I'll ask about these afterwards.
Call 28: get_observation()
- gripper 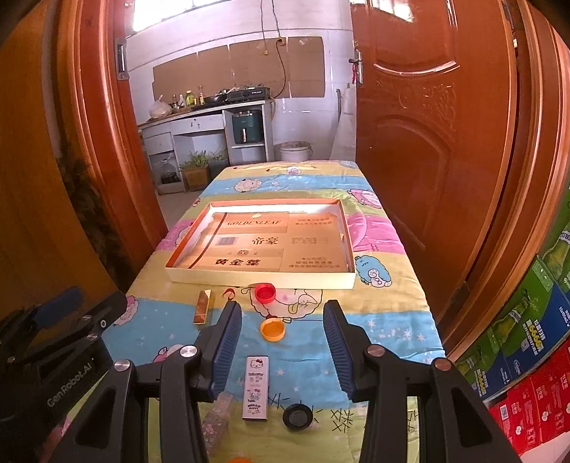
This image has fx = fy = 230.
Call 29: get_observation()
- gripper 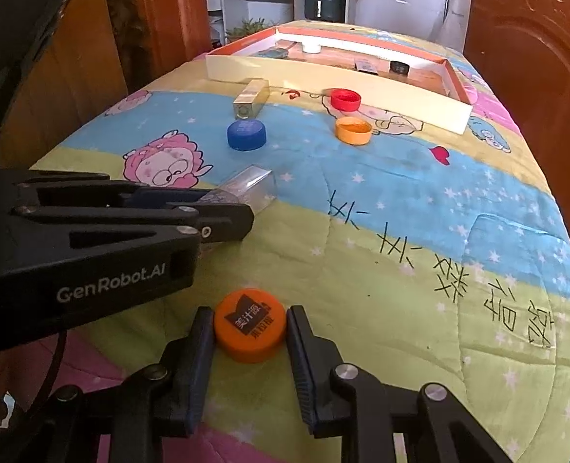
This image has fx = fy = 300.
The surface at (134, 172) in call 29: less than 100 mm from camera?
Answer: No.
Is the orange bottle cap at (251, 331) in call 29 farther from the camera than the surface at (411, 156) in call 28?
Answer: No.
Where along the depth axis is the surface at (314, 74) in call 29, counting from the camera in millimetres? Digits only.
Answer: 279
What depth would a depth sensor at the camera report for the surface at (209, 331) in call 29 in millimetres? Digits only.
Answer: 99
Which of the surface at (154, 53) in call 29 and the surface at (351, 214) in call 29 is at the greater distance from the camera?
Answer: surface at (154, 53) in call 29
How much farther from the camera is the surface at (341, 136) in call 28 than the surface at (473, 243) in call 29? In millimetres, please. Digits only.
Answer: 1433
